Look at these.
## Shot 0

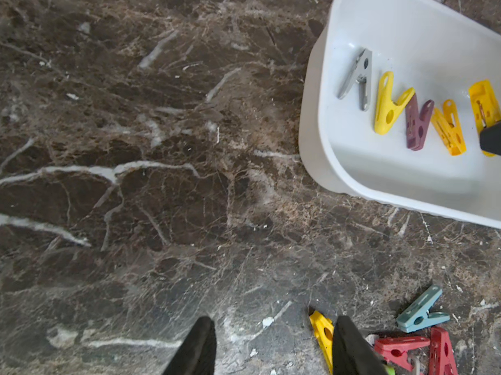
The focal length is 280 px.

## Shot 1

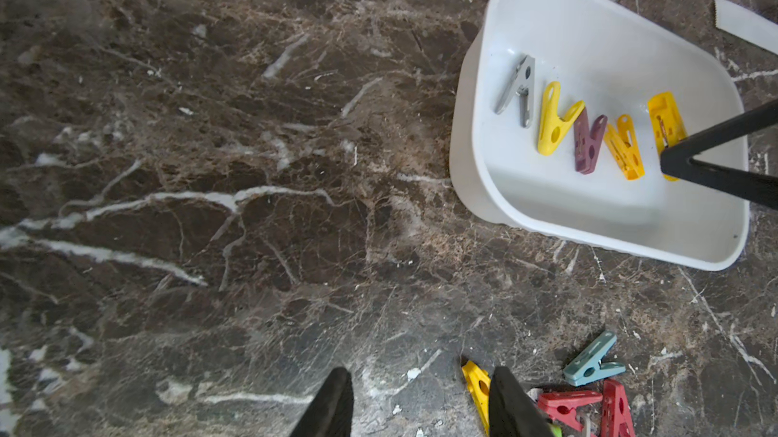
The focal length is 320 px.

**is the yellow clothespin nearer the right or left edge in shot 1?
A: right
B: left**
A

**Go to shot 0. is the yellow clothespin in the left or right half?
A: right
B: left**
A

